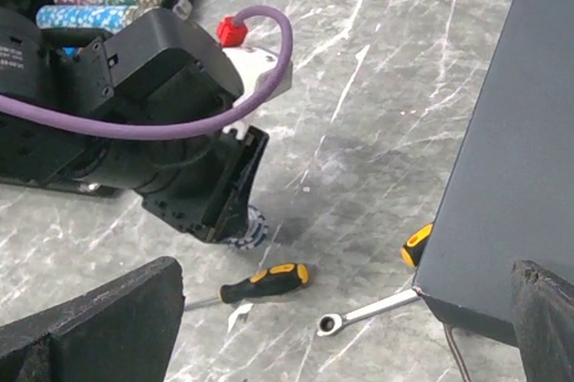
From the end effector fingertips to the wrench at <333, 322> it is 35.1 centimeters.
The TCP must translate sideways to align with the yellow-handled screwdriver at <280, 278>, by 6.9 centimeters to the left.
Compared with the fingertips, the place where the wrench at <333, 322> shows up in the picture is lower.
